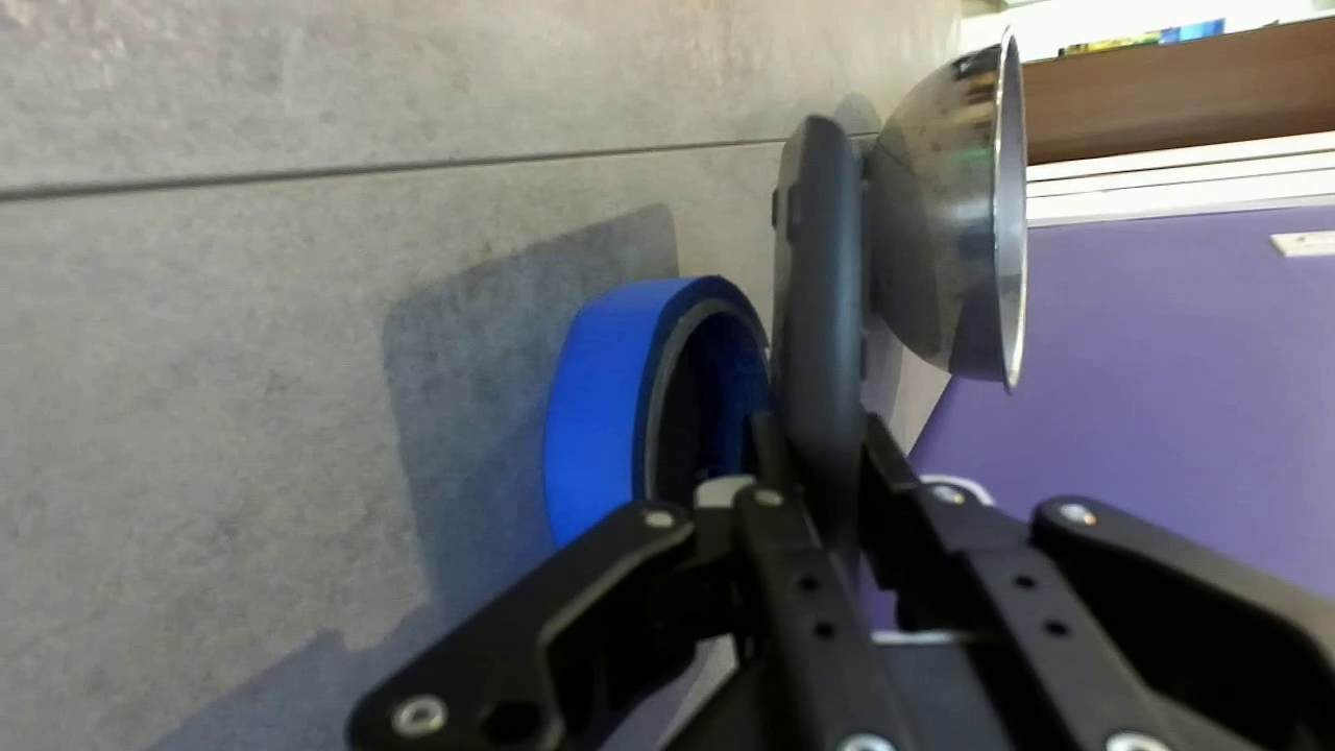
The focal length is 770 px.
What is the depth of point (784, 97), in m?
0.31
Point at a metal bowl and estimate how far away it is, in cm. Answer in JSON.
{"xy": [947, 158], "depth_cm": 37.3}
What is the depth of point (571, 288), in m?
0.19
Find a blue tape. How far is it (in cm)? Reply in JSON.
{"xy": [664, 324], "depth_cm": 18.5}
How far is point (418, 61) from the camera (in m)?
0.14
